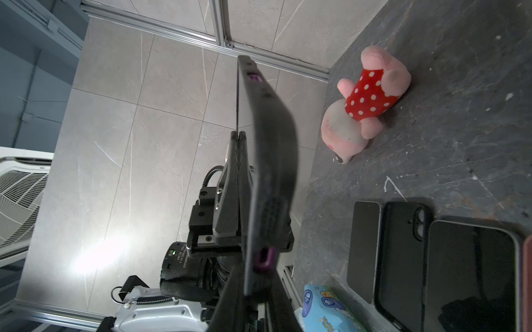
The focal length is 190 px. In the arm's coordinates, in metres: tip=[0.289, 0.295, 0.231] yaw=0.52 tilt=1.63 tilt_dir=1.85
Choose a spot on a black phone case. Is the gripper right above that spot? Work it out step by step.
Black phone case: pixel (403, 223)
Where the gripper would land: right of the picture
Error right in the picture ~ -0.003 m
Error up in the picture ~ 0.160 m
Picture right, in the arm's axes = (cos(yaw), sin(yaw)) = (cos(0.52), sin(0.52)) = (0.868, 0.497)
Picture up, in the arm's axes = (-sin(yaw), cos(yaw)) = (-0.497, 0.868)
Move = error right * picture right + error up * picture up = -0.003 * (0.868, 0.497) + 0.160 * (-0.497, 0.868) = (-0.082, 0.137) m
New position = tip + move = (0.289, 0.295) + (-0.082, 0.137) = (0.207, 0.432) m
Distance to move = sqrt((-0.082)**2 + 0.137**2) = 0.160 m
Lined up (within 0.02 m)? 0.160 >= 0.02, so no
